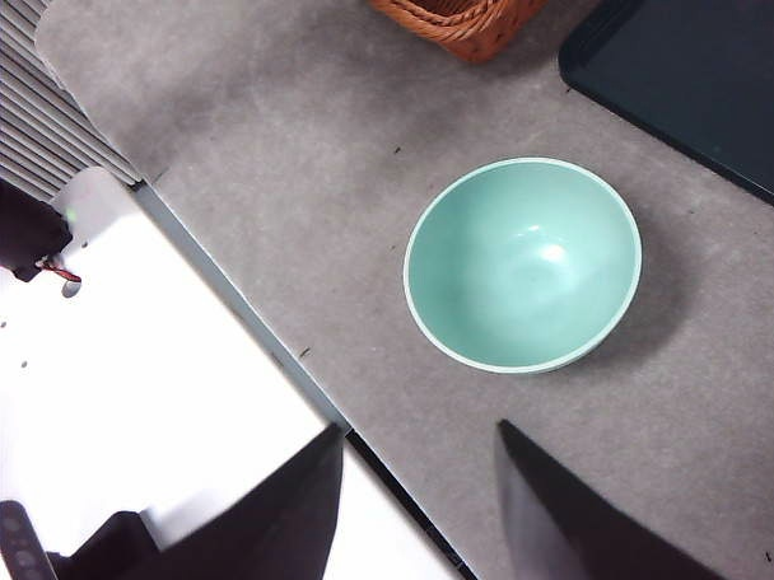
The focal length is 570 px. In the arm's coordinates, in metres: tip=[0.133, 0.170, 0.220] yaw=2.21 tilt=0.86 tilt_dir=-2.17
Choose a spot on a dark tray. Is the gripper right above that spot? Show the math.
Dark tray: at (713, 76)
Going straight down, the gripper lands at: (554, 517)
Error right in the picture ≈ 0.120 m
Error up in the picture ≈ 0.247 m
Picture right, in the arm's axes = (cos(yaw), sin(yaw)) = (cos(2.21), sin(2.21)) = (-0.597, 0.803)
Picture up, in the arm's axes = (-sin(yaw), cos(yaw)) = (-0.803, -0.597)
Move = error right · picture right + error up · picture up = 0.120 · (-0.597, 0.803) + 0.247 · (-0.803, -0.597) = (-0.270, -0.051) m
Goal = tip + move = (0.133, 0.170) + (-0.270, -0.051) = (-0.137, 0.119) m
Distance to move = √((-0.270)² + (-0.051)²) = 0.275 m
Lined up (within 0.02 m)? 0.275 ≥ 0.02, so no
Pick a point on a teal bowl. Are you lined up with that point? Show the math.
Teal bowl: at (523, 263)
Going straight down, the gripper lands at: (554, 517)
Error right in the picture ≈ -0.003 m
Error up in the picture ≈ 0.144 m
Picture right, in the arm's axes = (cos(yaw), sin(yaw)) = (cos(2.21), sin(2.21)) = (-0.597, 0.803)
Picture up, in the arm's axes = (-sin(yaw), cos(yaw)) = (-0.803, -0.597)
Move = error right · picture right + error up · picture up = -0.003 · (-0.597, 0.803) + 0.144 · (-0.803, -0.597) = (-0.114, -0.088) m
Goal = tip + move = (0.133, 0.170) + (-0.114, -0.088) = (0.019, 0.082) m
Distance to move = √((-0.114)² + (-0.088)²) = 0.144 m
Lined up (within 0.02 m)? 0.144 ≥ 0.02, so no
